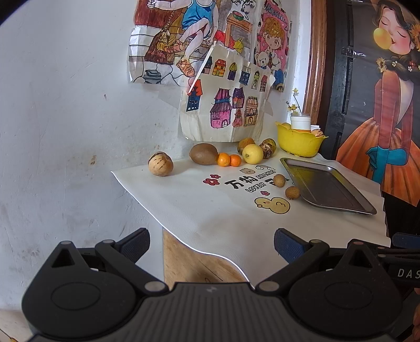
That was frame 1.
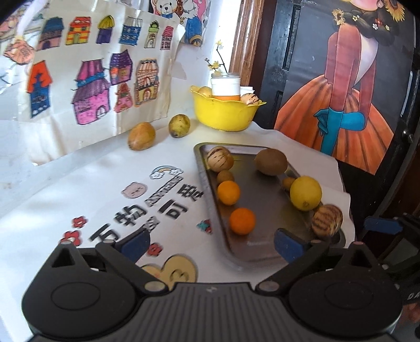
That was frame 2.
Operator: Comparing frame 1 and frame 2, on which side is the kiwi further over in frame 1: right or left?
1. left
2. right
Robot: 1.
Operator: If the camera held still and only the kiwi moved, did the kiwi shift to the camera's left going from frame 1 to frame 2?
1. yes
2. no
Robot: 2.
